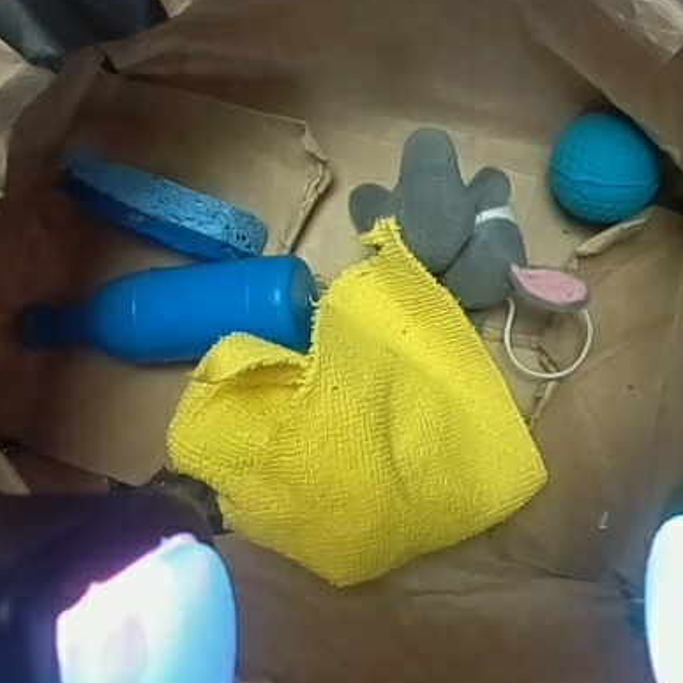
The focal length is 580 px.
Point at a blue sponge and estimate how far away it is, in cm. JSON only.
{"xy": [182, 217], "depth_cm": 19.8}
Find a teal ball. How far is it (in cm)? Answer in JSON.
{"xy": [606, 163], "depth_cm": 19.8}
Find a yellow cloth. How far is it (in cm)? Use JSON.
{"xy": [366, 454], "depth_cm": 17.1}
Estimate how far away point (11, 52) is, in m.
0.12
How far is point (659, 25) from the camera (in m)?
0.14
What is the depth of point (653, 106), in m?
0.17
